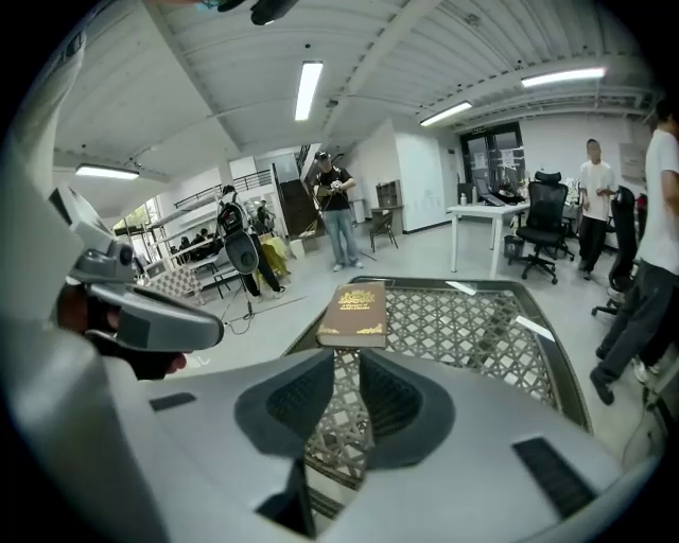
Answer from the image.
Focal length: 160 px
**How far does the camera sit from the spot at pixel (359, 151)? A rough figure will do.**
4.2 meters.

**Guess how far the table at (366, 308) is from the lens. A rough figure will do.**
0.4 meters.

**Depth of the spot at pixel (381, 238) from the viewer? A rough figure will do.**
3.8 meters.

